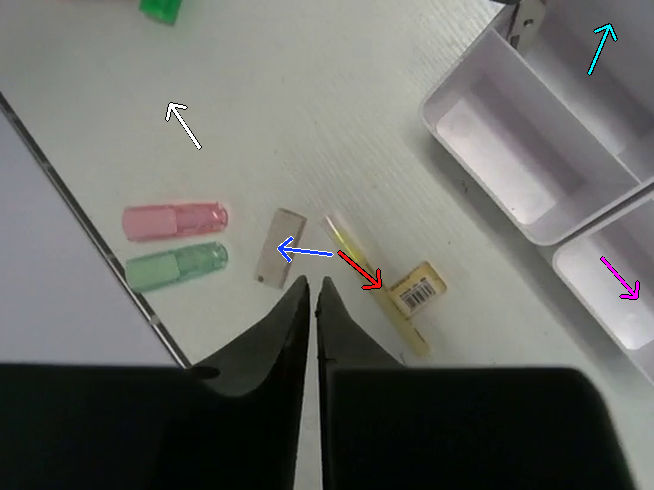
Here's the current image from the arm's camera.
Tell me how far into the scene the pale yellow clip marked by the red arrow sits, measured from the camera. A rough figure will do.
Roughly 0.32 m
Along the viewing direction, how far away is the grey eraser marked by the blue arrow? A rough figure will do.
Roughly 0.33 m
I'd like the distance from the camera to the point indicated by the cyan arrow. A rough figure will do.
Roughly 0.22 m
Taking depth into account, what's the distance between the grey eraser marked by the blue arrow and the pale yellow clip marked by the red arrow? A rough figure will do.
Roughly 0.07 m
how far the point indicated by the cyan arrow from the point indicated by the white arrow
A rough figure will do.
Roughly 0.29 m
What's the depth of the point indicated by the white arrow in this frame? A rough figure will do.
Roughly 0.35 m
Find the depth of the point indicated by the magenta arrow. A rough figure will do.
Roughly 0.27 m
